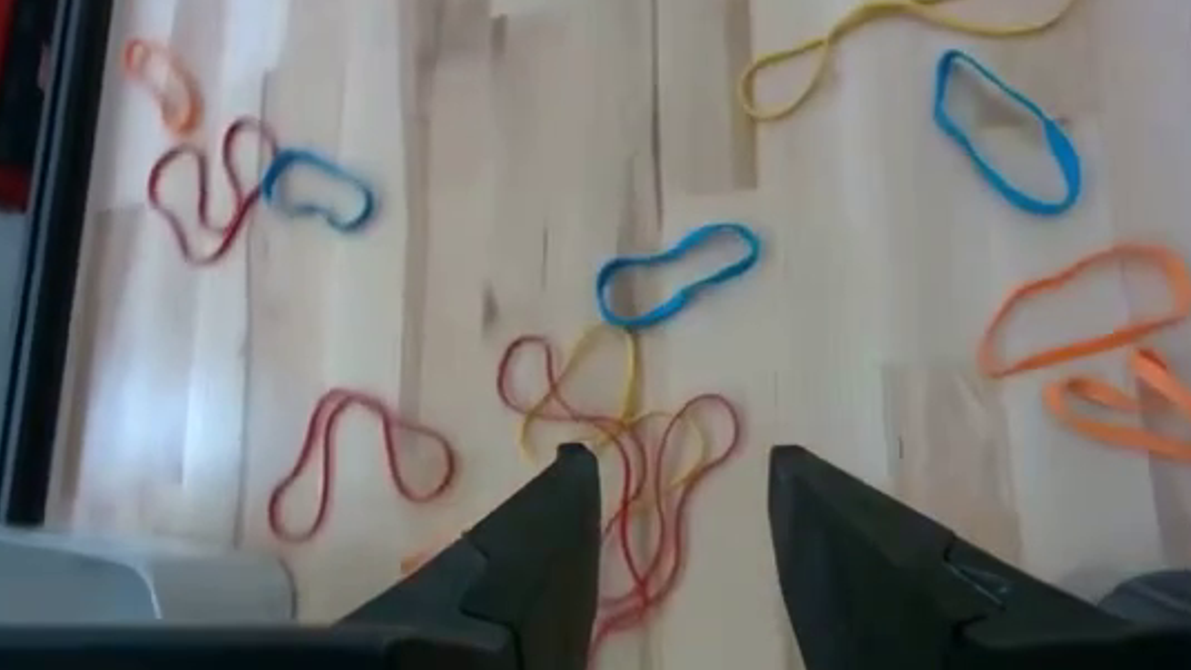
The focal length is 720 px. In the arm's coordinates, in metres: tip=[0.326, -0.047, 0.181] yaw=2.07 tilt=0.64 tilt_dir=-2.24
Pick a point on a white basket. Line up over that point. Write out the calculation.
White basket: pixel (3, 577)
Spot straight below the gripper: (785, 504)
Gap right in the picture ≈ -0.340 m
Gap up in the picture ≈ -0.031 m
Picture right, in the arm's axes = (cos(yaw), sin(yaw)) = (cos(2.07), sin(2.07)) = (-0.479, 0.878)
Picture up, in the arm's axes = (-sin(yaw), cos(yaw)) = (-0.878, -0.479)
Move = gap right * picture right + gap up * picture up = -0.340 * (-0.479, 0.878) + (-0.031) * (-0.878, -0.479) = (0.190, -0.284) m
Goal = tip + move = (0.326, -0.047) + (0.190, -0.284) = (0.516, -0.331) m
Length of the move = sqrt(0.190^2 + (-0.284)^2) = 0.342 m
Lined up before moving (within 0.02 m)? 0.342 >= 0.02, so no
